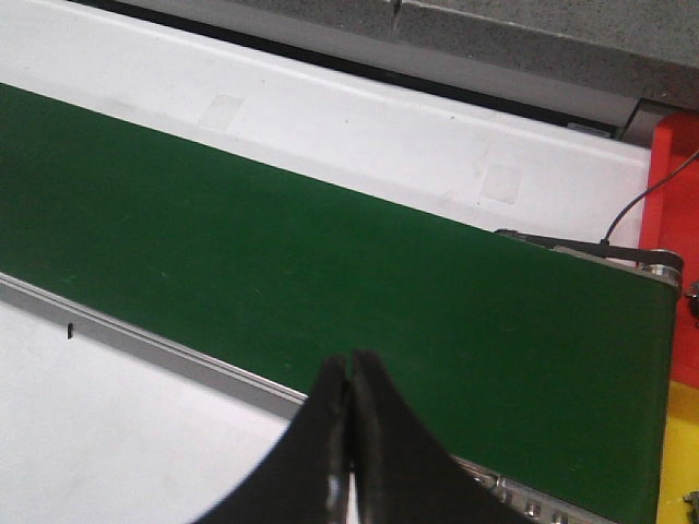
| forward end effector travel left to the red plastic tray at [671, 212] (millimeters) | 334 |
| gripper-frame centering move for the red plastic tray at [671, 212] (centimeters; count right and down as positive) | +26.3, +5.7 |
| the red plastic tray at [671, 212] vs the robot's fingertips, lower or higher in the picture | higher |
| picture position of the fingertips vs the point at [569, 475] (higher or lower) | higher |
